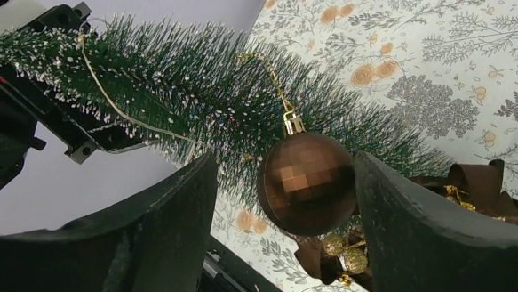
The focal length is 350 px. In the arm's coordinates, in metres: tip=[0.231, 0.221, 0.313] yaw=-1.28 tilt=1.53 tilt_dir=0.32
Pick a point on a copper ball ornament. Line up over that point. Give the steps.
Copper ball ornament: at (306, 174)
Going straight down, the gripper lands at: (289, 166)
Offset right in the picture ~ 0.005 m
Offset up in the picture ~ -0.004 m
Picture right, in the arm's axes = (cos(yaw), sin(yaw)) = (cos(-1.28), sin(-1.28)) = (0.287, -0.958)
Picture up, in the arm's axes = (-sin(yaw), cos(yaw)) = (0.958, 0.287)
Move = offset right * picture right + offset up * picture up = 0.005 * (0.287, -0.958) + (-0.004) * (0.958, 0.287) = (-0.002, -0.006) m
Goal = tip + move = (0.231, 0.221) + (-0.002, -0.006) = (0.229, 0.215) m
Distance to move = sqrt((-0.002)**2 + (-0.006)**2) = 0.006 m
Lined up to begin with (within 0.02 m)? 0.006 < 0.02, so yes
